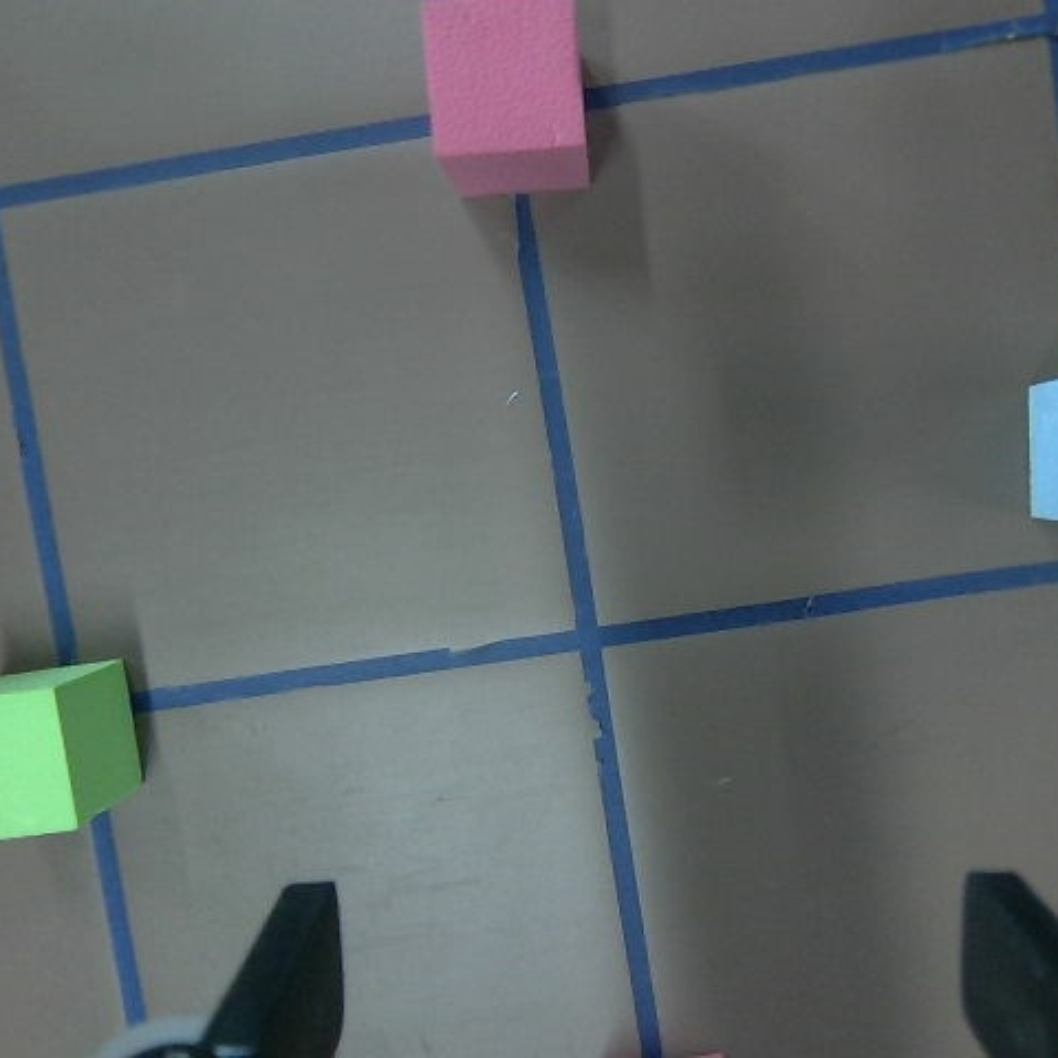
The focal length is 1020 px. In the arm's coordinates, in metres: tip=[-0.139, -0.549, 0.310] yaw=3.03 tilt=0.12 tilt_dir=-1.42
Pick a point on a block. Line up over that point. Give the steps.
Block: pixel (27, 754)
Where the gripper would land: (620, 658)
Offset right in the image ≈ -0.246 m
Offset up in the image ≈ -0.029 m
Image right, in the arm's axes = (cos(yaw), sin(yaw)) = (cos(3.03), sin(3.03)) = (-0.994, 0.111)
Image up, in the arm's axes = (-sin(yaw), cos(yaw)) = (-0.111, -0.994)
Move = offset right * image right + offset up * image up = -0.246 * (-0.994, 0.111) + (-0.029) * (-0.111, -0.994) = (0.248, 0.002) m
New position = tip + move = (-0.139, -0.549) + (0.248, 0.002) = (0.109, -0.547) m
Length of the move = sqrt(0.248^2 + 0.002^2) = 0.248 m
Lined up before moving (within 0.02 m)? 0.248 >= 0.02, so no
